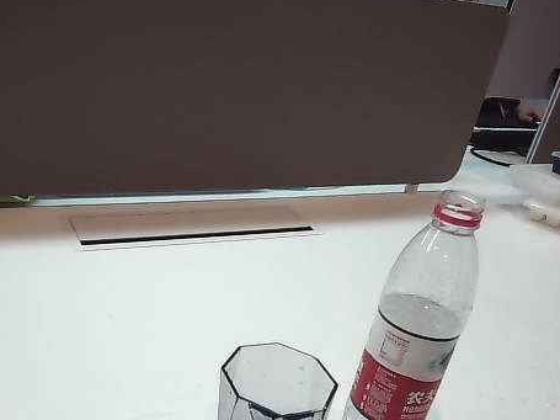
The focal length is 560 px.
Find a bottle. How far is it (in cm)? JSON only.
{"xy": [425, 306], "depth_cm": 41.4}
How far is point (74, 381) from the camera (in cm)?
51.6
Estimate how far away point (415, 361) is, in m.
0.431
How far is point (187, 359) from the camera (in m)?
0.563
